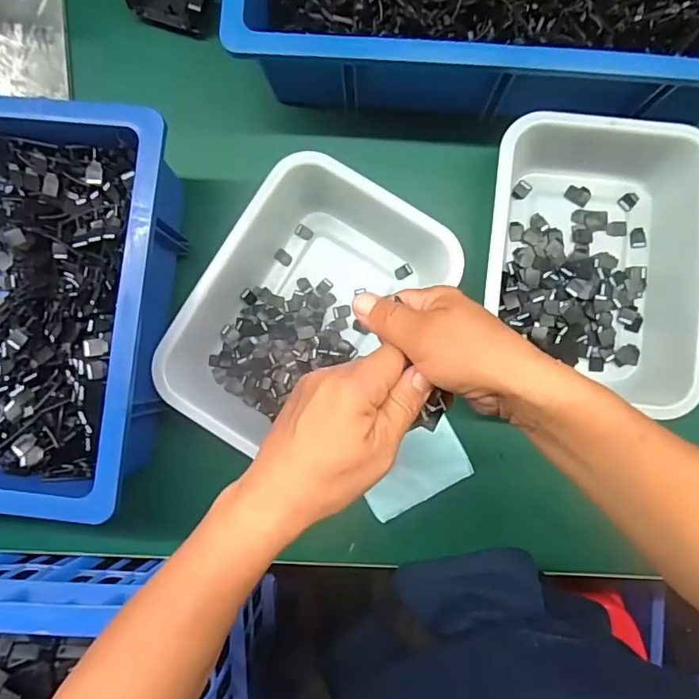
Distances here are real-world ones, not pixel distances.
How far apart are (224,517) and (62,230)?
12.42 inches

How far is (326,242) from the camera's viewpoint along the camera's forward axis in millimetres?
492

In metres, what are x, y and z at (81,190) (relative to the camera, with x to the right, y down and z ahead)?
(-0.230, -0.137, 0.439)

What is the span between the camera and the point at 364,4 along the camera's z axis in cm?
39.9

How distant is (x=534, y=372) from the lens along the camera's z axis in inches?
10.78

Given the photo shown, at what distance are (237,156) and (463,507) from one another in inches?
16.14

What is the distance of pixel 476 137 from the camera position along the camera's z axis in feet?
1.59

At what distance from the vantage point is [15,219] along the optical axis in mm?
455

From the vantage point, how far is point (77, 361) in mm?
413

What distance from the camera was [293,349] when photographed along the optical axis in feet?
1.58

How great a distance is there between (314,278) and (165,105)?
0.23m

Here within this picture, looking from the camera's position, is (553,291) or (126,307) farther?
(553,291)

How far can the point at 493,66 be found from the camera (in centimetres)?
39.3

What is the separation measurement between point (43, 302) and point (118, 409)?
136mm

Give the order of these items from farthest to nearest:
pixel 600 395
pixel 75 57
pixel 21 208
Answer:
pixel 75 57 → pixel 21 208 → pixel 600 395

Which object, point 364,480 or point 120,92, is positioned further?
point 120,92

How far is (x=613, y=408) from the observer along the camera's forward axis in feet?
0.89

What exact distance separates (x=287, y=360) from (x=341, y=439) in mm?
224

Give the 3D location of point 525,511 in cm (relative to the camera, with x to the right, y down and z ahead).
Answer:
(16.1, 14.8, 46.3)

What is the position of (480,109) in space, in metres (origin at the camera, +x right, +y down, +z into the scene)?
(0.119, -0.219, 0.456)

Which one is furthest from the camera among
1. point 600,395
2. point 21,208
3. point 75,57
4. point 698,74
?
point 75,57

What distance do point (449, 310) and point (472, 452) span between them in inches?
9.51

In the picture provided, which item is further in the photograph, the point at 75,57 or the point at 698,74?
the point at 75,57
